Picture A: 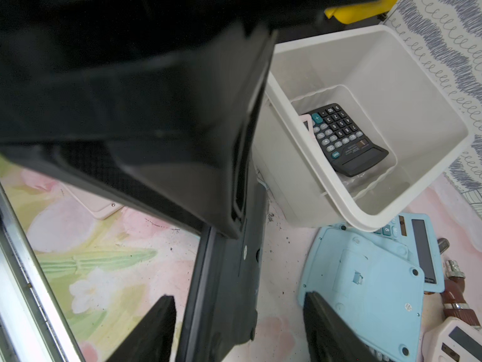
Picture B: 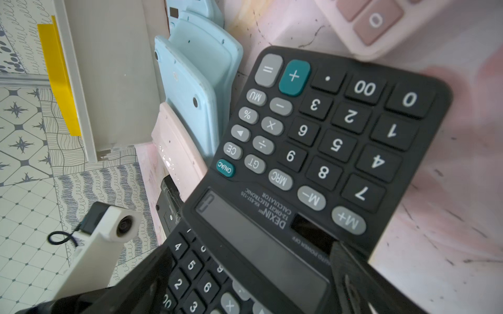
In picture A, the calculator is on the right.
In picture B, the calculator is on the right.
